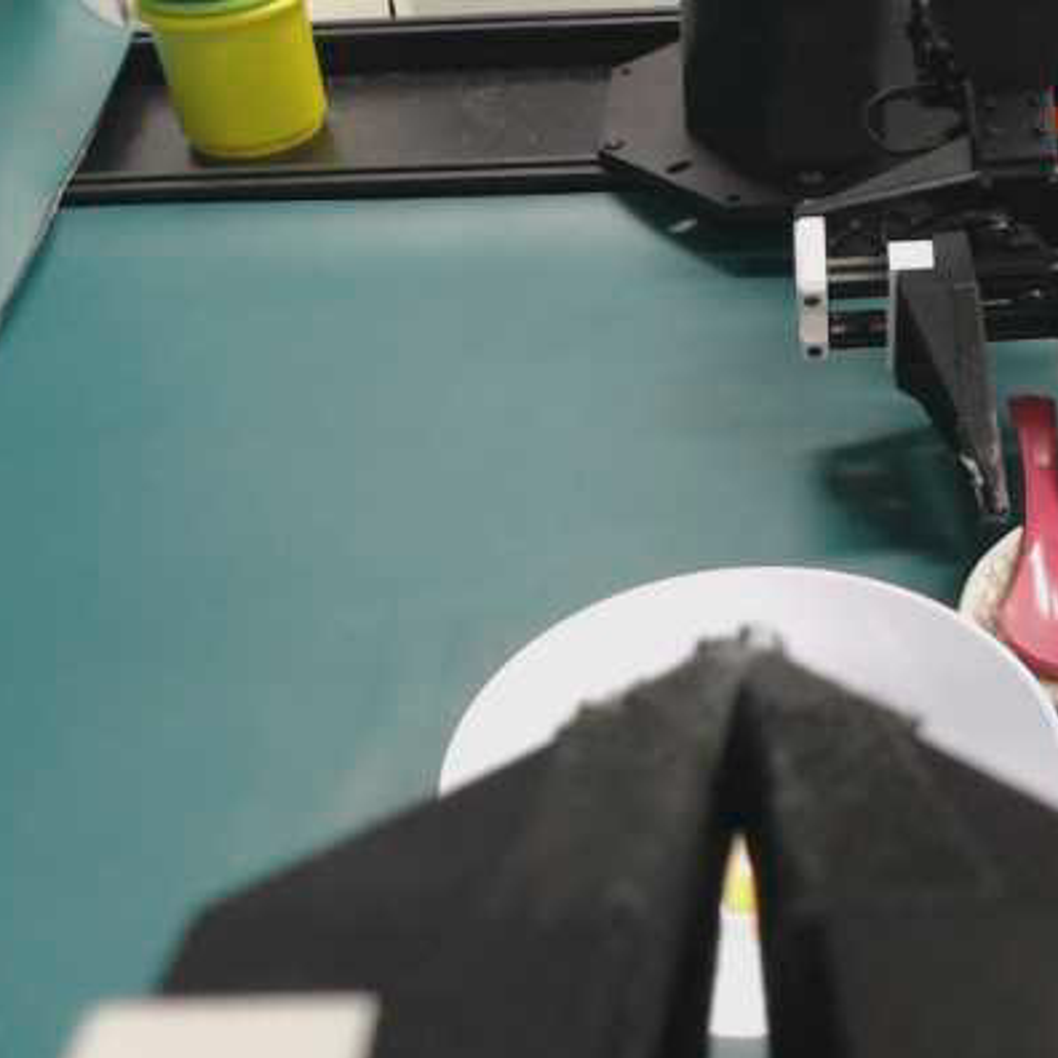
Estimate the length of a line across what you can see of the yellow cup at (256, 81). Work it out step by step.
True size: about 7.2 cm
Edges: (166, 81), (324, 81)
Size in pixels = 324 - 166 = 158 px
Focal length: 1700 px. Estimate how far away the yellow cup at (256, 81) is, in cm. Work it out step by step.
Depth = focal length * true size / size in pixels = 1700 * 7.2 / 158 = 77.5 cm
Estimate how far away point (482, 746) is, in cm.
45.1
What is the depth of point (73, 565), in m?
0.575
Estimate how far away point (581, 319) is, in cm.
68.4
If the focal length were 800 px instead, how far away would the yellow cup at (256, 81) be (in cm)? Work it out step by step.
Depth = focal length * true size / size in pixels = 800 * 7.2 / 158 = 36.5 cm
